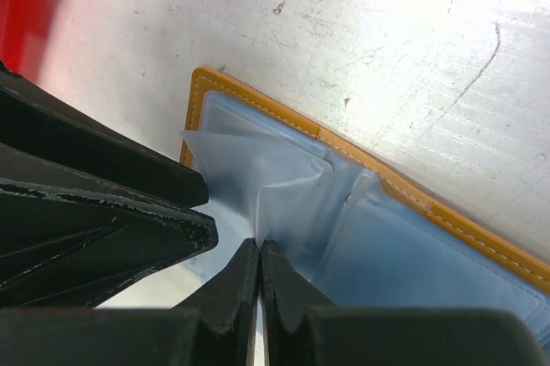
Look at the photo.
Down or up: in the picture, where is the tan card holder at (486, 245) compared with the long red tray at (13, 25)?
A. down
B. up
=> A
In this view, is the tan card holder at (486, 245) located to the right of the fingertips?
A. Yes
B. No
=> A
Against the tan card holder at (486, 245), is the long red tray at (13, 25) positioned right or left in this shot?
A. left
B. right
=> A
